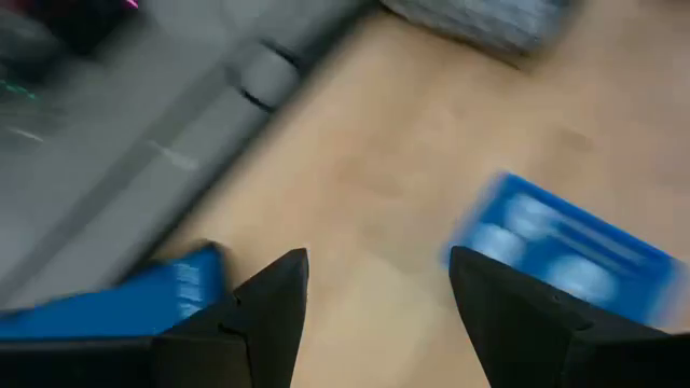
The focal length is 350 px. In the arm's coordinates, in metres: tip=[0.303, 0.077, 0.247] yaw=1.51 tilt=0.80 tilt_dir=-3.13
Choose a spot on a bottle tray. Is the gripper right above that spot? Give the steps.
Bottle tray: at (561, 253)
Spot straight below the gripper: (378, 332)
Offset right in the image ≈ 0.168 m
Offset up in the image ≈ 0.062 m
Image right, in the arm's axes = (cos(yaw), sin(yaw)) = (cos(1.51), sin(1.51)) = (0.061, 0.998)
Image up, in the arm's axes = (-sin(yaw), cos(yaw)) = (-0.998, 0.061)
Move = offset right * image right + offset up * image up = 0.168 * (0.061, 0.998) + 0.062 * (-0.998, 0.061) = (-0.052, 0.171) m
New position = tip + move = (0.303, 0.077) + (-0.052, 0.171) = (0.251, 0.248) m
Length of the move = sqrt((-0.052)^2 + 0.171^2) = 0.179 m
Lined up (within 0.02 m)? 0.179 >= 0.02, so no
